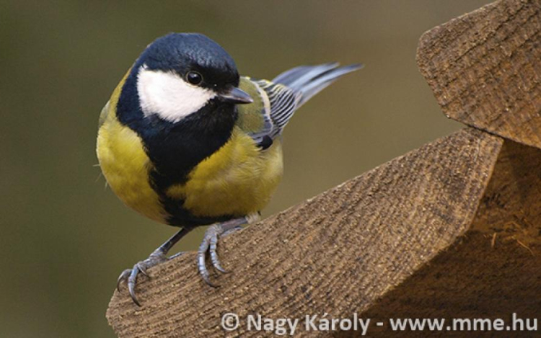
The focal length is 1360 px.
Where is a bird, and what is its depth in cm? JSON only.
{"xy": [198, 141], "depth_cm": 42.2}
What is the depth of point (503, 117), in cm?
30.4
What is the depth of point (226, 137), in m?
0.432
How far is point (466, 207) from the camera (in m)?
0.304
